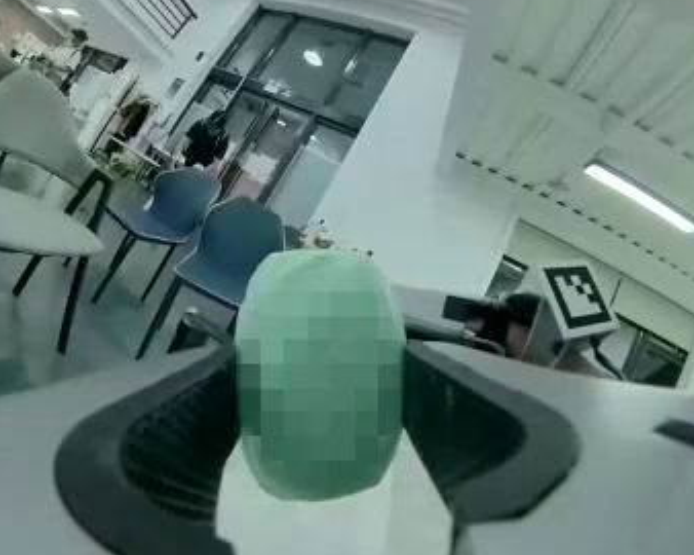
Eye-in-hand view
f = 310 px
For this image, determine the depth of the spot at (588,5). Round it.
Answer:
~102 centimeters
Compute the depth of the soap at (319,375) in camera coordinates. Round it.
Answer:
~11 centimeters
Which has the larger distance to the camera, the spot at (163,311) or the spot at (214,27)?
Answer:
the spot at (214,27)
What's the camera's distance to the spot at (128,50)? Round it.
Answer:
~406 centimeters
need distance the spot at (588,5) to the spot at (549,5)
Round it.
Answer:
~23 centimeters
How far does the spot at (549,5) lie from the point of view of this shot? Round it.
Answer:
~115 centimeters
